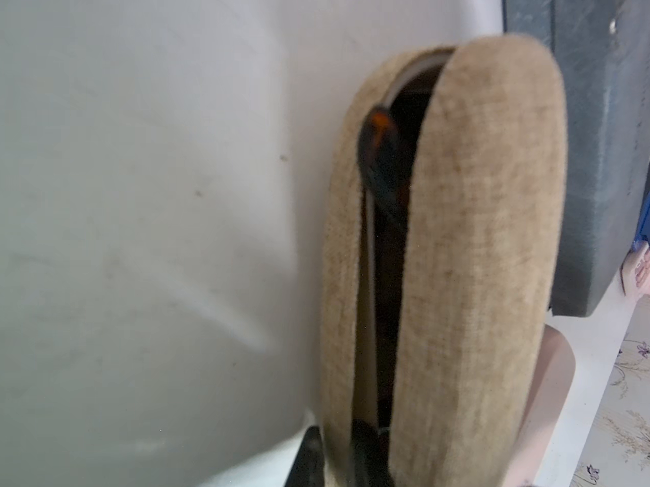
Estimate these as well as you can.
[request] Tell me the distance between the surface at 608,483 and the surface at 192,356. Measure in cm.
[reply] About 78.3 centimeters apart.
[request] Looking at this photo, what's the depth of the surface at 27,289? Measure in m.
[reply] Somewhere near 0.055 meters.
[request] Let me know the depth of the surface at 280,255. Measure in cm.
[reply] Around 8.2 centimeters.
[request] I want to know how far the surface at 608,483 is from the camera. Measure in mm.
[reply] It's roughly 548 millimeters from the lens.
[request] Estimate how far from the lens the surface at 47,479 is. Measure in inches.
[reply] Around 2.5 inches.
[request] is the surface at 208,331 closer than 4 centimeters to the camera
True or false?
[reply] false
